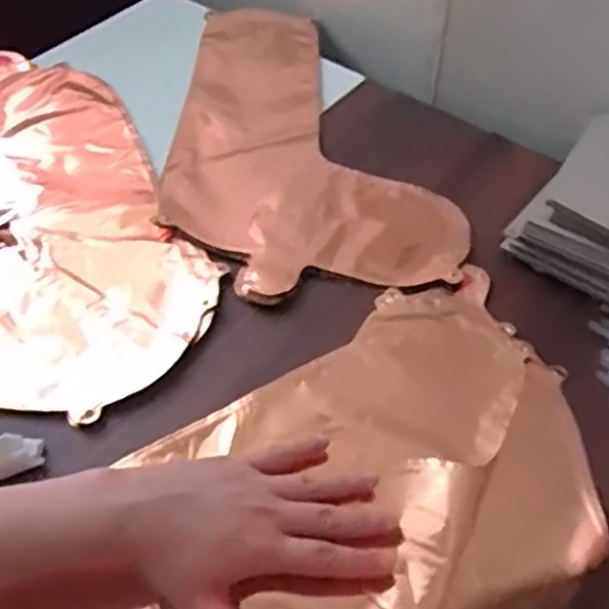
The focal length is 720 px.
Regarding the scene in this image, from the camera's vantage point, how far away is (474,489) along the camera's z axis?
0.446 m

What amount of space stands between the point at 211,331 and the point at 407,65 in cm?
51.7

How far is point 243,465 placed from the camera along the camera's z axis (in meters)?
0.439

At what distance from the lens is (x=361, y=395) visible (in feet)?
1.624

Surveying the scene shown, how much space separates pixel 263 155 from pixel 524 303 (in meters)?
0.267

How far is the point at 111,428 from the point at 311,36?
0.498 m

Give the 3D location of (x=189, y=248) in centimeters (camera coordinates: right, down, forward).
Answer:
(-9.0, -4.4, 57.7)

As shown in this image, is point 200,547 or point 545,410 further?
point 545,410

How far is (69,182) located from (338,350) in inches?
11.35

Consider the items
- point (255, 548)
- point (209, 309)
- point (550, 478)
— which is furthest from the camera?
point (209, 309)

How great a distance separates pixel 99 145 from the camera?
2.162 feet

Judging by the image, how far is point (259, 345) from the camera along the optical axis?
52.0 cm

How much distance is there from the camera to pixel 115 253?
22.60 inches

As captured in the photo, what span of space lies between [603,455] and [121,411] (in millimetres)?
318

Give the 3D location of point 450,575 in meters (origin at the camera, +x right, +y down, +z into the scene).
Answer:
(0.084, 0.154, 0.409)

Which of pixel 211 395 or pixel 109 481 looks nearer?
pixel 109 481

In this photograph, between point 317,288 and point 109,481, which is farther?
point 317,288

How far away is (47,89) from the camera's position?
71.4 cm

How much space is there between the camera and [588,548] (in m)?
0.392

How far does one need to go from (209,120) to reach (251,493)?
38.1 centimetres

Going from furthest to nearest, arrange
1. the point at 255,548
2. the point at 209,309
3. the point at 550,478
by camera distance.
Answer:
the point at 209,309 > the point at 550,478 > the point at 255,548

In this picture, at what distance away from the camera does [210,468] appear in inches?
16.94

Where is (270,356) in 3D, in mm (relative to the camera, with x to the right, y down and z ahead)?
(-23, 37, 515)
